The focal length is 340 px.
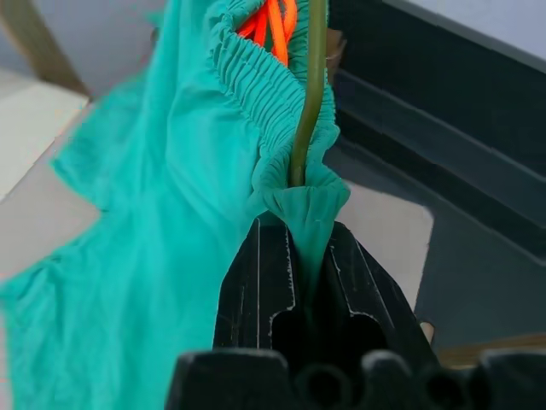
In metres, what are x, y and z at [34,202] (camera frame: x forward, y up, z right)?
(0.339, 0.002, -0.238)

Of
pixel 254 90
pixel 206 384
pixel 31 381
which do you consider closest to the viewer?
pixel 206 384

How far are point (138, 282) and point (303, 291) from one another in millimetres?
218

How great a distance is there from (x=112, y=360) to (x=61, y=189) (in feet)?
0.643

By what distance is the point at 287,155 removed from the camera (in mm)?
85

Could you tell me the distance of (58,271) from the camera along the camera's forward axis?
27.1cm

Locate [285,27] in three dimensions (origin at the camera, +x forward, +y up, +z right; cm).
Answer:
(12.5, 6.5, 0.6)

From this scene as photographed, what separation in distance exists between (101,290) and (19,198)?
0.169 m

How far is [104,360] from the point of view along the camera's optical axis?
23.3cm

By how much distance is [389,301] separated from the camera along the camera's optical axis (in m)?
0.063

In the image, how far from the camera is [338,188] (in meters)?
0.071

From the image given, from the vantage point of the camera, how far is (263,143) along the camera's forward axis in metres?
0.120

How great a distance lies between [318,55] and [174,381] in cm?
6.5

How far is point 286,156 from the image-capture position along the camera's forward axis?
8.5 cm

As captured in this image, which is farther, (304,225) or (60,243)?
(60,243)

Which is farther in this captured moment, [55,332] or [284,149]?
[55,332]

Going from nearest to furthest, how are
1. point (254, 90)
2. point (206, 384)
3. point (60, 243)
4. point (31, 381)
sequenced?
point (206, 384) → point (254, 90) → point (31, 381) → point (60, 243)

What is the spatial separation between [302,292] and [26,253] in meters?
0.338

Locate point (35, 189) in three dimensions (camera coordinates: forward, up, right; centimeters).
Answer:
(34.6, 1.6, -24.2)

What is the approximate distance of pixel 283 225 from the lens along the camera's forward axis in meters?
0.075

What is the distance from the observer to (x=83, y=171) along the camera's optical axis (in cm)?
31.5

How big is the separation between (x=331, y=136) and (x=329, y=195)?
29mm

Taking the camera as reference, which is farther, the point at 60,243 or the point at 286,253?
the point at 60,243
